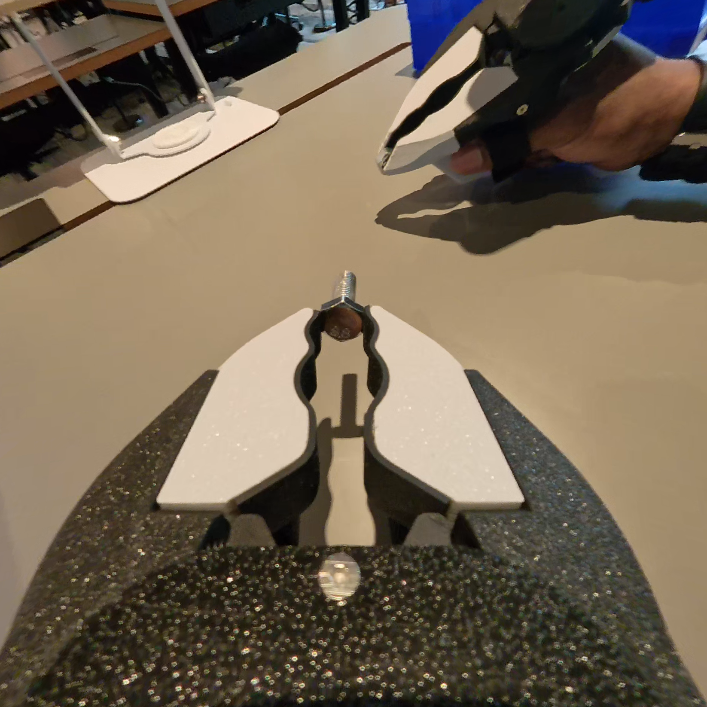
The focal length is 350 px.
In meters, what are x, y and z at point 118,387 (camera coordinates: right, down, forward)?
(-0.155, 0.022, 0.224)

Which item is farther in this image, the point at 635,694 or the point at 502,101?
the point at 502,101

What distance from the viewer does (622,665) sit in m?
0.045

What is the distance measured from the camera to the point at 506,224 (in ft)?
0.852

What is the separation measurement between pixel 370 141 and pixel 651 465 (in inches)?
14.04

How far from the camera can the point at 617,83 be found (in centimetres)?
20.0

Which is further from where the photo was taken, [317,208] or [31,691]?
[317,208]

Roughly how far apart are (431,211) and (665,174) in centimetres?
15.2

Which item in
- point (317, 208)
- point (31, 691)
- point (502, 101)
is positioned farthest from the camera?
point (317, 208)

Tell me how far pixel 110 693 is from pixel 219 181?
1.315 feet

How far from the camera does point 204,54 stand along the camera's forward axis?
1749 mm

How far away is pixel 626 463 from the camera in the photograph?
16.2cm

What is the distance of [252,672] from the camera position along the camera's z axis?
42 millimetres

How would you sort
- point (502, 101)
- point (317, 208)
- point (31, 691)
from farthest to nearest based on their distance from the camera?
1. point (317, 208)
2. point (502, 101)
3. point (31, 691)

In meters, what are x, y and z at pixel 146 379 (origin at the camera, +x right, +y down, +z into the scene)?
(-0.137, 0.017, 0.224)

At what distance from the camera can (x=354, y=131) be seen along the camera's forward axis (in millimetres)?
376

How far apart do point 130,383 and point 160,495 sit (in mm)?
196

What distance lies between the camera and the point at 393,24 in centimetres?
56.4

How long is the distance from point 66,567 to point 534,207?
315mm

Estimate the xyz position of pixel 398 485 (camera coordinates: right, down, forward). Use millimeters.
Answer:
(9, 26, 69)

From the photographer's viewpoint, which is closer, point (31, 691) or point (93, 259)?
point (31, 691)

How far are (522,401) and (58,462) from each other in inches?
10.38

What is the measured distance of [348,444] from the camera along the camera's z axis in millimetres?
183
